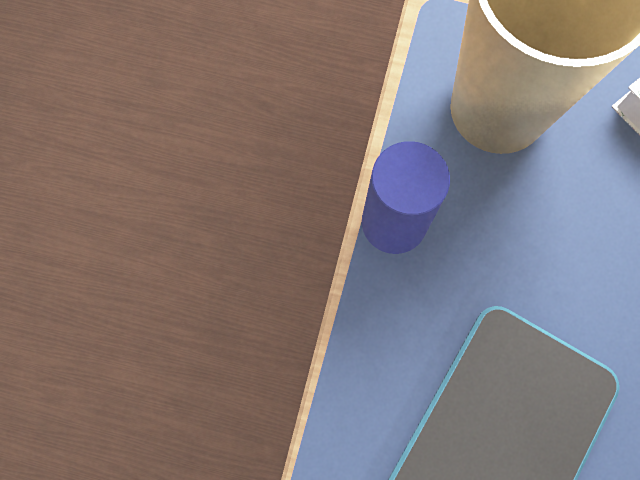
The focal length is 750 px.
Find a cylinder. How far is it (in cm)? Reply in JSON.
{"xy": [404, 196], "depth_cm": 32.1}
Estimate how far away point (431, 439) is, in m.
0.350
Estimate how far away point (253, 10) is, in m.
1.228
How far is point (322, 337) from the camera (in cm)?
37.1
